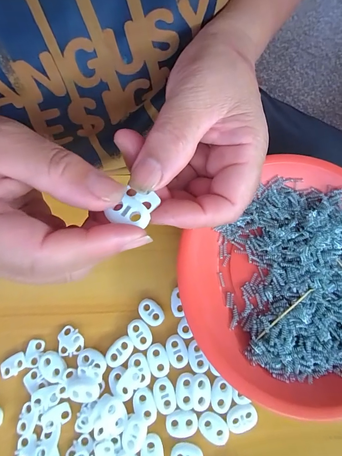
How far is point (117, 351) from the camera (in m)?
0.200
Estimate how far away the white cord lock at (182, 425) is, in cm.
18.8
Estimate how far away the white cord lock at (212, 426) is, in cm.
18.9
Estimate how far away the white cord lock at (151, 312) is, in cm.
21.5
